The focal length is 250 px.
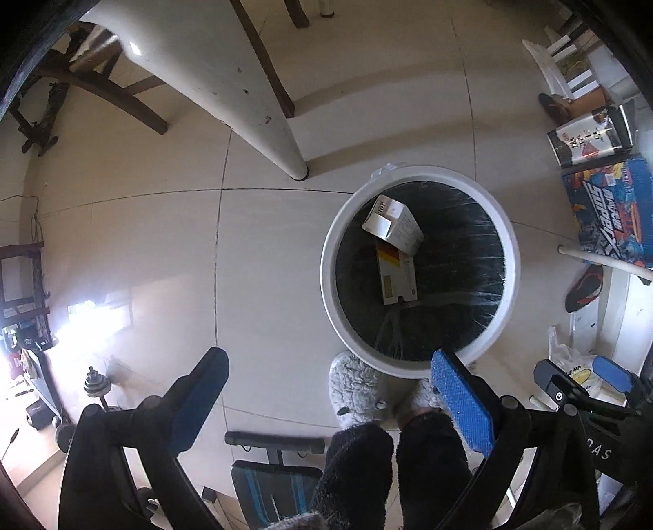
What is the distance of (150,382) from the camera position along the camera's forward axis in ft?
2.05

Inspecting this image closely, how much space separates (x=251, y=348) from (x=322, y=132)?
0.53 meters

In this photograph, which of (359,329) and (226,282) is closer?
(359,329)

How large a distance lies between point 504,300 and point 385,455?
34.8cm

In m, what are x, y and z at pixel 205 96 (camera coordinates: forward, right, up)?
(0.137, -0.094, 0.140)

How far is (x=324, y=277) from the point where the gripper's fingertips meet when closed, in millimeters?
134

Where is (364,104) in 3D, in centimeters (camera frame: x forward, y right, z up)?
(46.5, 8.2, 39.6)

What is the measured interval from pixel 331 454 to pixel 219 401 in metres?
0.36

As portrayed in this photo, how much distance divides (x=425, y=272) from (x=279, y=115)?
1.162ft

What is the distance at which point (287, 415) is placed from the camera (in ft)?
1.93

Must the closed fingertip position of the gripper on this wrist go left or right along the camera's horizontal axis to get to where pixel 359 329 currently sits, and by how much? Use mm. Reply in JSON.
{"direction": "right", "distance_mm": 37}

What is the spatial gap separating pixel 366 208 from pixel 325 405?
0.50m

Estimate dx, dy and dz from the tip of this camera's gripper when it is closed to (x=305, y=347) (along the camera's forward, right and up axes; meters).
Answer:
(0.423, -0.052, -0.123)

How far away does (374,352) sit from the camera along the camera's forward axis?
0.920 feet

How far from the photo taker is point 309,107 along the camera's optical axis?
47.6 centimetres

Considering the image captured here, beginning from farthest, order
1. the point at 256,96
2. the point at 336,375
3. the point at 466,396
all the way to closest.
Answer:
the point at 336,375 > the point at 256,96 > the point at 466,396

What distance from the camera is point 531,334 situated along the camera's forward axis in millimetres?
506

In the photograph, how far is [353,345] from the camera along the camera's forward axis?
10.61 inches

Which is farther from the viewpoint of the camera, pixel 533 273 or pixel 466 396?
pixel 533 273

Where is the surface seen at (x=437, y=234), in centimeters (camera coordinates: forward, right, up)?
(37.9, 17.8, 7.2)

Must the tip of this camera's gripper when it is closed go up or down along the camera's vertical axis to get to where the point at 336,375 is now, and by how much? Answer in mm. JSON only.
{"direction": "down", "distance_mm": 171}

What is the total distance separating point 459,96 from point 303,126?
15.87 inches

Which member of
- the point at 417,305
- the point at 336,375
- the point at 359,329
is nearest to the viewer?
the point at 359,329

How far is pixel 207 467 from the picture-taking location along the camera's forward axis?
2.187 feet

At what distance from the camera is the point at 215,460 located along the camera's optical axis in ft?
2.14

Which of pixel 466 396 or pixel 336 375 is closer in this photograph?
pixel 466 396

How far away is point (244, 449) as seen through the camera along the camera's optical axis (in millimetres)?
589
